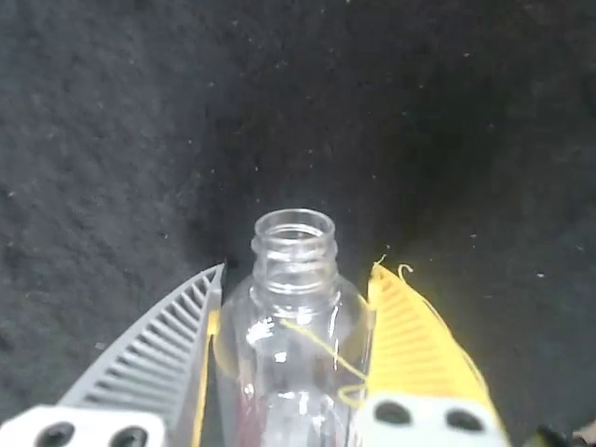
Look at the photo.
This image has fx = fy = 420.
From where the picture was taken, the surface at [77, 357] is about 0.144 m away.
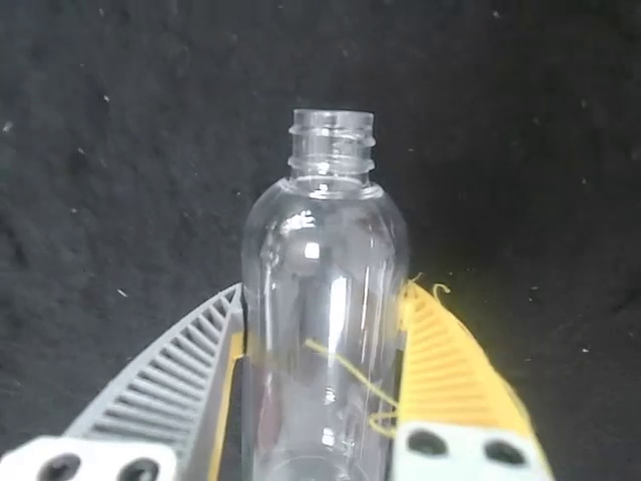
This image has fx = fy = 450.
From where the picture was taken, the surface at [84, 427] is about 0.079 m away.
